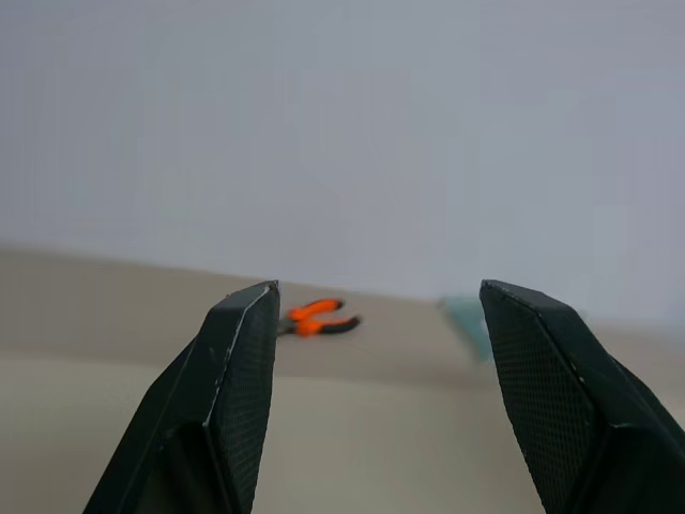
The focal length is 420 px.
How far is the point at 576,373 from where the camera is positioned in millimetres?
63

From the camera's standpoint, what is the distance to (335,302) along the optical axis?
22.40 inches

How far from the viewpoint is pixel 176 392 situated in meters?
0.062

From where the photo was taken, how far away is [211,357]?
0.217 feet

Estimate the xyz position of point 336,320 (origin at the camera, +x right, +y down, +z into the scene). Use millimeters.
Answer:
(-6, 78, 538)

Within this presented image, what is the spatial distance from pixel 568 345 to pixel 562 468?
0.063 ft

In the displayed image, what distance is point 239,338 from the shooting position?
0.071 m

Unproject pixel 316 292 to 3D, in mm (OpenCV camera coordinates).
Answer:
(-34, 47, 591)

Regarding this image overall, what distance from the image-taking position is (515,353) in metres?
0.084

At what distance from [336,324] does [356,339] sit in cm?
3.1

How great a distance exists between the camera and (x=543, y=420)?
7.2 cm

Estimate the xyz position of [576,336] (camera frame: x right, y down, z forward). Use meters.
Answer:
(0.039, 0.013, 0.069)

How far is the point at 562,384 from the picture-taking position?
0.066 meters

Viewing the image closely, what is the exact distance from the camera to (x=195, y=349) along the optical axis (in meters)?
0.068
